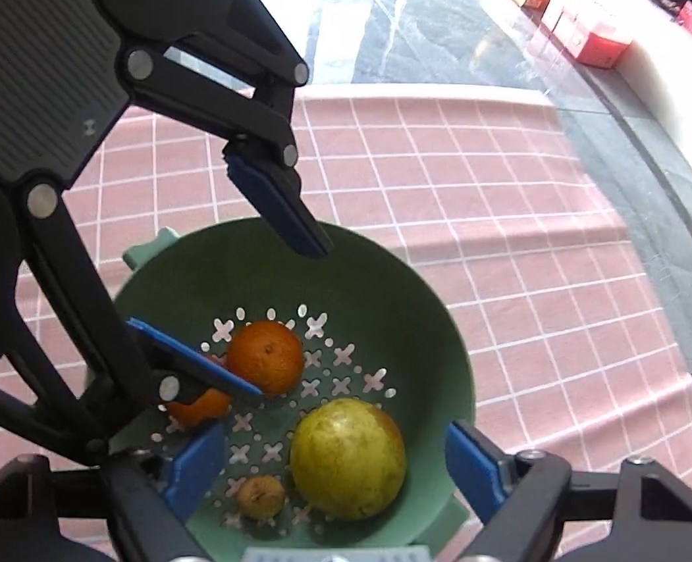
Relative to the camera, the small brown fruit at column 261, row 497 sits at a depth of 26 centimeters.
The Euclidean distance from the grey stone floor at column 448, row 39 to the green perforated bowl at column 409, row 316 measures 133 centimeters.
The small brown fruit at column 261, row 497 lies at a distance from the yellow-green pear at column 347, row 458 of about 6 centimeters.
In this image, the depth of the grey stone floor at column 448, row 39 is roughly 136 centimeters.
As the crow flies, the spot at column 142, row 437 to the spot at column 525, row 0 is 193 centimeters.
The estimated distance from the spot at column 517, row 188 to the spot at column 685, row 129 is 132 centimeters.
Relative to the camera, the spot at column 510, row 424 sits at a depth of 33 centimeters.
